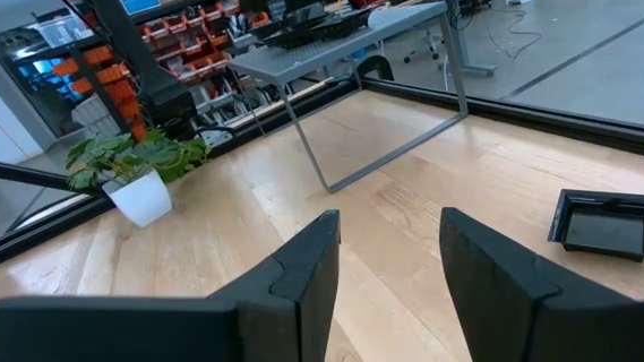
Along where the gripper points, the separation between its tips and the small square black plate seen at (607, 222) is 5.4 inches.
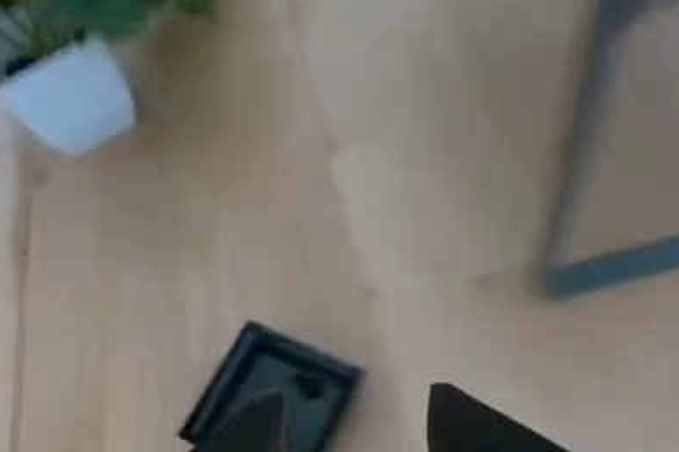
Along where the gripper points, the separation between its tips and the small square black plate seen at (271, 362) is 5.4 inches.
